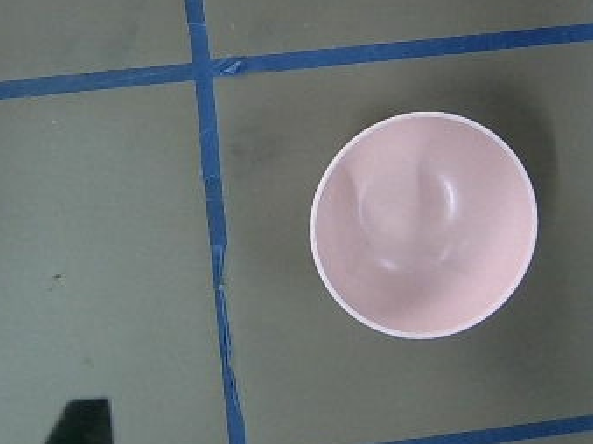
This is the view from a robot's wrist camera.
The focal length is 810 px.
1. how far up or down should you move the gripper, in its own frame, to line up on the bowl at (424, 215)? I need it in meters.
down by 0.028m
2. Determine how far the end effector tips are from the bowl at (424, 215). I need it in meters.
~0.314m
